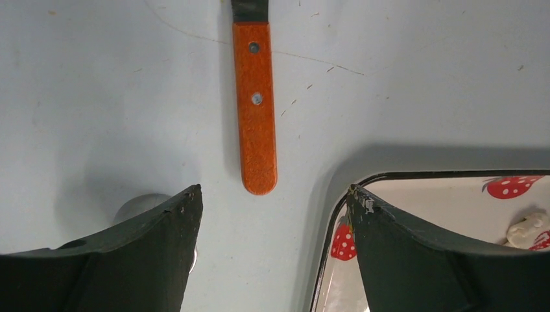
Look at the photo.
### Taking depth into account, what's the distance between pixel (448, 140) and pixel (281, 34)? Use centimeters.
18.4 cm.

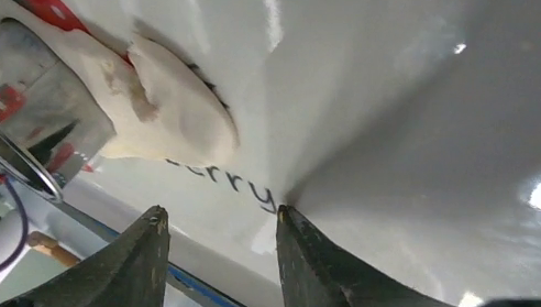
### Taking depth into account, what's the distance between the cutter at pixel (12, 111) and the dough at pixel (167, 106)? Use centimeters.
5.1 cm.

